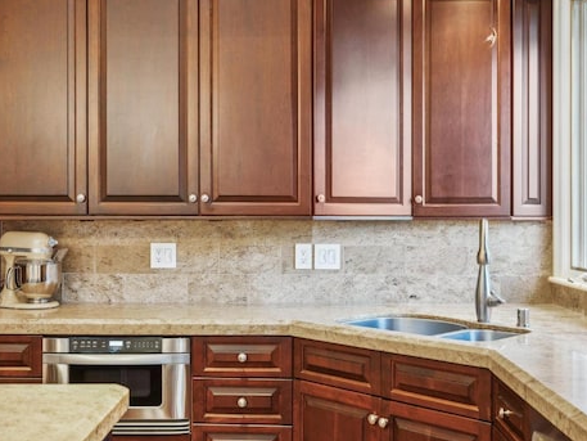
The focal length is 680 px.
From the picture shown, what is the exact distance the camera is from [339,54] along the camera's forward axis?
284 cm

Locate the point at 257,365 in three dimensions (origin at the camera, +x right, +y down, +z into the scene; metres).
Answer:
(-0.14, 0.55, 2.58)

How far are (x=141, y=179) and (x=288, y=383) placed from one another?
1046 millimetres

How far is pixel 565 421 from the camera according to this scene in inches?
53.6

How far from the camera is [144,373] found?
8.54 feet

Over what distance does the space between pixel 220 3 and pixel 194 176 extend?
2.41 ft

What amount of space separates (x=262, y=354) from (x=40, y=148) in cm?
129

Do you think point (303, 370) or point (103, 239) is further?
point (103, 239)

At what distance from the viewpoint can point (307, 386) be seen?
2.53m

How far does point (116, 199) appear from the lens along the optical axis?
9.40ft

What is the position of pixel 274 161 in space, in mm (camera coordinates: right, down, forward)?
(-80, -247, 2829)

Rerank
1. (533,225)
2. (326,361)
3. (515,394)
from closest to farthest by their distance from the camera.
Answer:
(515,394) → (326,361) → (533,225)

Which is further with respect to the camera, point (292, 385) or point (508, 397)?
point (292, 385)

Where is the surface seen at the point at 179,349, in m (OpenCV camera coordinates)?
(-0.44, 0.49, 2.58)

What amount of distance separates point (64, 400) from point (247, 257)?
1.76 metres

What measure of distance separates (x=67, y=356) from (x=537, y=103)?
2201 millimetres

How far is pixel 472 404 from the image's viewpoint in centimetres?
207

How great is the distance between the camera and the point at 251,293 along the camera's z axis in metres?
3.15

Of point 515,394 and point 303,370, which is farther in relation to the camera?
point 303,370

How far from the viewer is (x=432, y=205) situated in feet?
9.49

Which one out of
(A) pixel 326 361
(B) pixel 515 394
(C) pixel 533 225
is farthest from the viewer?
(C) pixel 533 225

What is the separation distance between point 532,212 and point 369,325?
0.87m

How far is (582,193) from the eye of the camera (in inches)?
113
